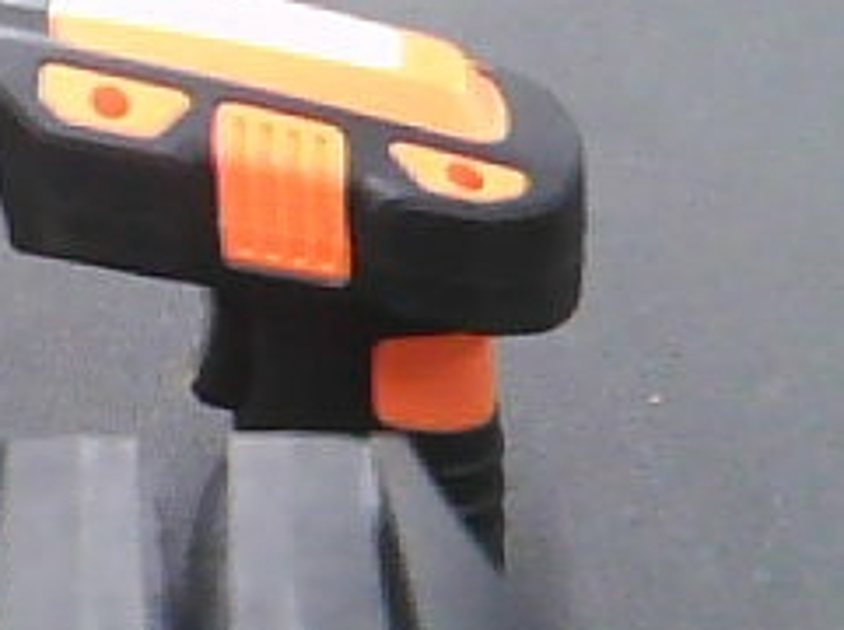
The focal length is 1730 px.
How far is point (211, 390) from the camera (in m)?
0.312
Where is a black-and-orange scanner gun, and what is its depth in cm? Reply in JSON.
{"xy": [372, 194], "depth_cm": 26.7}
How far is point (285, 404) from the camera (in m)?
0.305
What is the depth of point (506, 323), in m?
0.276
